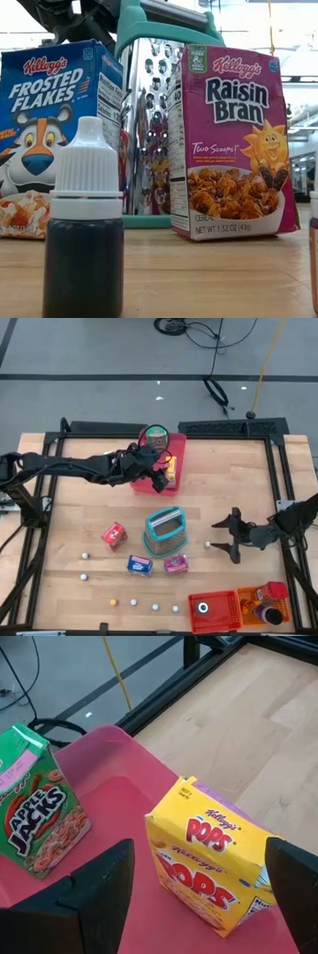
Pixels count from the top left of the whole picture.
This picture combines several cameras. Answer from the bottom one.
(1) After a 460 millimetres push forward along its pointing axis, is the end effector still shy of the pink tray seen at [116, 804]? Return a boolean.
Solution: False
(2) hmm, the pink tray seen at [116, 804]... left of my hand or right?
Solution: left
